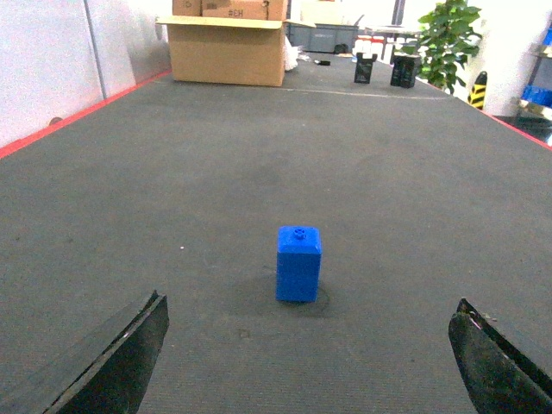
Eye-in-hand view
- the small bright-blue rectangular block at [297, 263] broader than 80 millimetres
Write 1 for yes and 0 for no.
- 0
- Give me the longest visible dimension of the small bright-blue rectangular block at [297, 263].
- 83 millimetres.
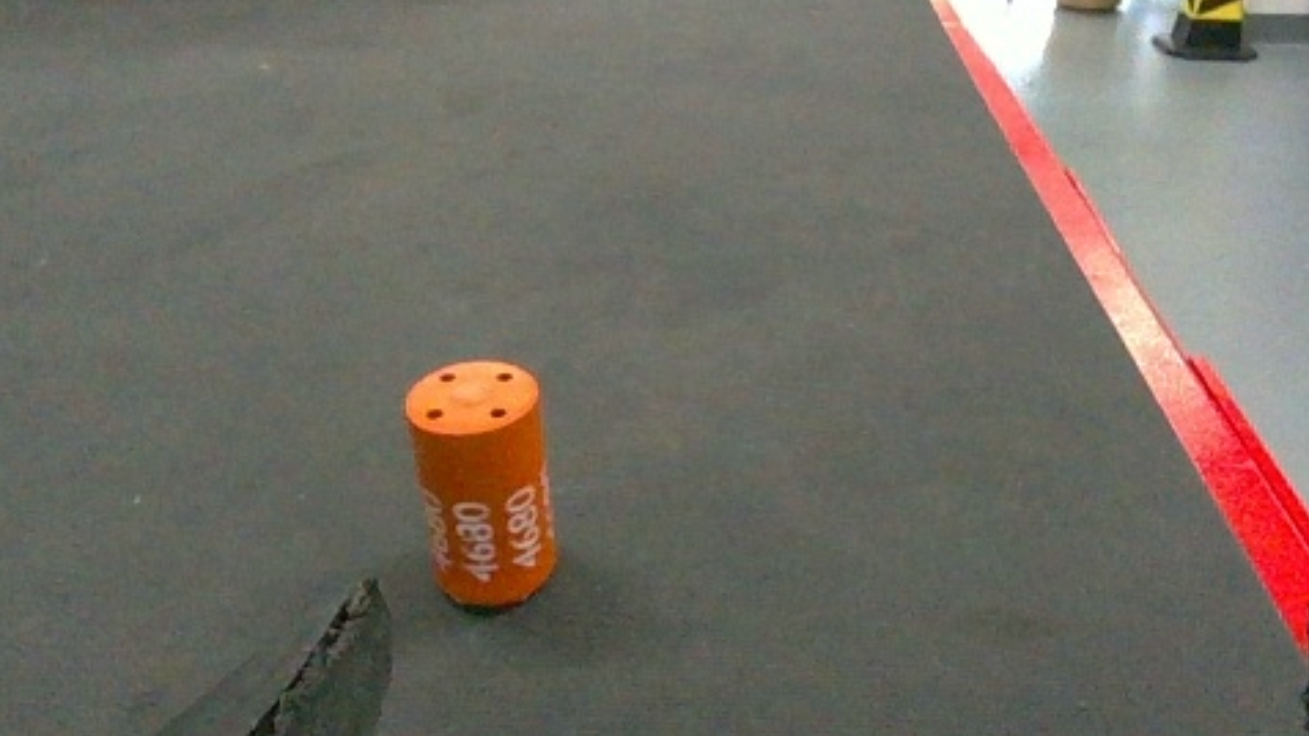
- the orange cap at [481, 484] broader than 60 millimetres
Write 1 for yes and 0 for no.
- 0
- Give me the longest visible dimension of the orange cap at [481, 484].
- 88 millimetres.
